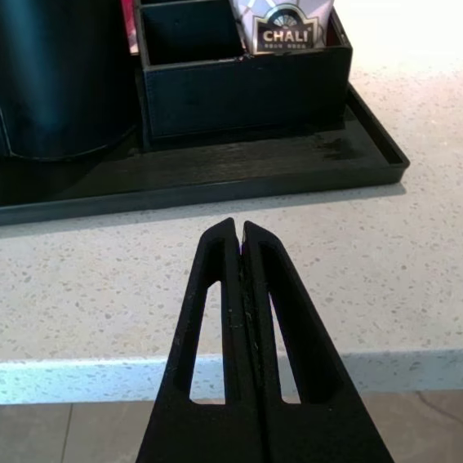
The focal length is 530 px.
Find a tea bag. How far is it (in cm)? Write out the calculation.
Location: (285, 14)
Opposite edges: (240, 19), (328, 22)
Size in the image = √((328 − 240)² + (22 − 19)²) = 88 px
Physical size ≈ 7.1 cm
Depth = focal length × physical size / size in the image = 530 × 7.1 / 88 = 42.8 cm
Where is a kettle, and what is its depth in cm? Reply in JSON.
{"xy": [34, 16], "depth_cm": 34.9}
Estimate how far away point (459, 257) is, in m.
0.33
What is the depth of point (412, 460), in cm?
106.0
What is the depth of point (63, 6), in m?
0.35
